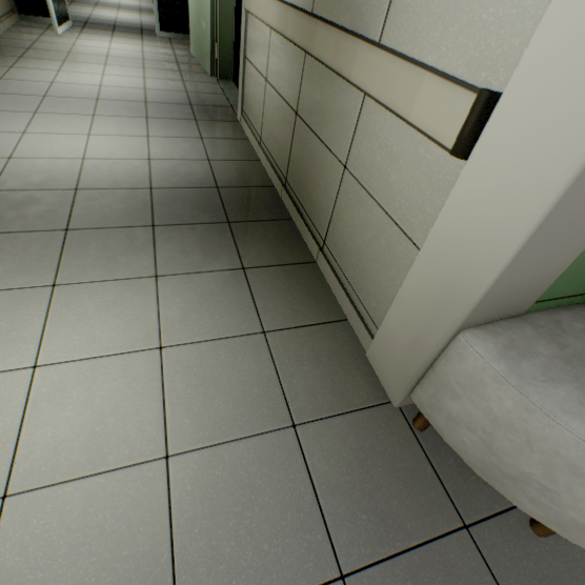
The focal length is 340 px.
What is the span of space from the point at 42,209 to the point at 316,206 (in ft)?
5.82

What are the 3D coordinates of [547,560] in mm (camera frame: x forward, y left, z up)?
(1213, -894, -940)

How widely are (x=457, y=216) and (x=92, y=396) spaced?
4.99ft

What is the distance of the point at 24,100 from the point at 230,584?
445 centimetres

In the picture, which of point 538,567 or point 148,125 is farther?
point 148,125

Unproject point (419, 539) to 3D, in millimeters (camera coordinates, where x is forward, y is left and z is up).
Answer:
(1192, -439, -859)

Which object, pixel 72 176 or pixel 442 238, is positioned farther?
pixel 72 176

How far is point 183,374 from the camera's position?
58.6 inches

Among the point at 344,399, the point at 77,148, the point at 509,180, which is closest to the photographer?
the point at 509,180

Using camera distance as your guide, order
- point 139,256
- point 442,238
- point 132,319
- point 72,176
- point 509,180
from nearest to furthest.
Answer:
point 509,180 < point 442,238 < point 132,319 < point 139,256 < point 72,176

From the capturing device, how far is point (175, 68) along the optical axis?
5.00 metres

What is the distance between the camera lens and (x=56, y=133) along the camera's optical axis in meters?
2.94

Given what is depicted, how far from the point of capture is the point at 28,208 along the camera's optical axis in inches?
83.9

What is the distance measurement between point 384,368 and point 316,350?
336 millimetres

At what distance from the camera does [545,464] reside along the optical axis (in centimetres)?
100

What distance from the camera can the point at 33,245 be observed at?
6.24ft

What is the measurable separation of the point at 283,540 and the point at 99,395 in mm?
891

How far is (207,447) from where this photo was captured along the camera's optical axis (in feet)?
4.22

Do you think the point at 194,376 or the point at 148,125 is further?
the point at 148,125

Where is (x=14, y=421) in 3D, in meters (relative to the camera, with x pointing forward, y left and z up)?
(1.24, 1.04, -0.48)

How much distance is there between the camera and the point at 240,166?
3.02m

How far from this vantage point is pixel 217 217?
239 cm

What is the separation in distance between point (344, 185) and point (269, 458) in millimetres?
1355
